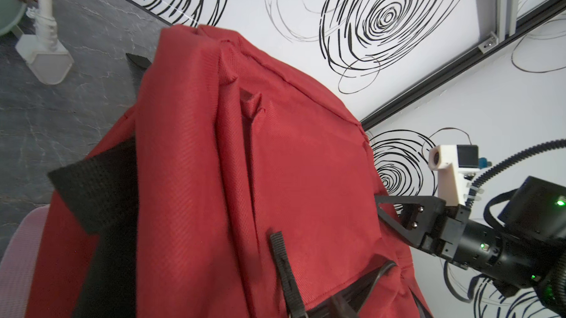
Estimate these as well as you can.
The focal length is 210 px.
(1) Please check if the fingers are aligned to the red fabric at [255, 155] within 2.1 centimetres.
Solution: Nope
(2) Robot, how far forward along the gripper's axis is the red fabric from your fingertips (centimetres)? A rough figure will do. Number only.
Solution: 6
